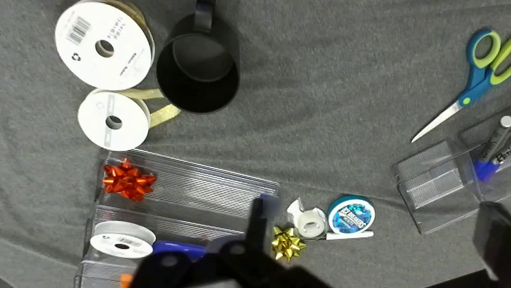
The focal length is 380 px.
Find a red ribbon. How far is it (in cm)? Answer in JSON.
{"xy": [129, 180], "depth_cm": 52.5}
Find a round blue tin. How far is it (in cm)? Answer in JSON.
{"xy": [351, 216], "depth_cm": 61.7}
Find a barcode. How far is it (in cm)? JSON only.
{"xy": [79, 30], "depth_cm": 41.8}
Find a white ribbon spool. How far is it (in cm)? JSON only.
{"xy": [120, 47], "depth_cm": 43.3}
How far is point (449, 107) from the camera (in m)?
0.554
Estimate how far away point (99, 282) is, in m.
0.568
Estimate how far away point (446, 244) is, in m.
0.718
